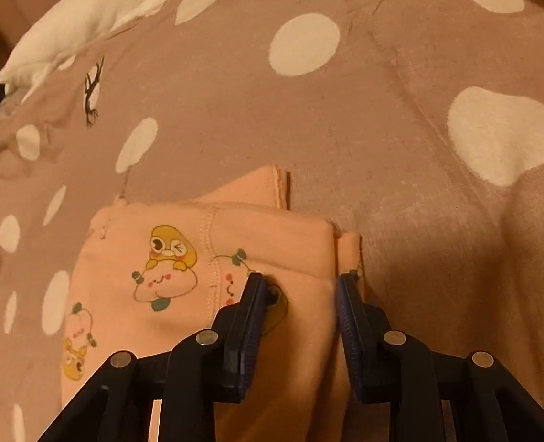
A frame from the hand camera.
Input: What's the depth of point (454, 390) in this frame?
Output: 0.060 meters
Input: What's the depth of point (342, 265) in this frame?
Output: 0.117 meters
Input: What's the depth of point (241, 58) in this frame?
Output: 0.241 meters
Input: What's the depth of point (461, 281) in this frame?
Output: 0.093 meters
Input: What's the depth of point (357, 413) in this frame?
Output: 0.088 meters
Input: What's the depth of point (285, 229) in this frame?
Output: 0.131 meters
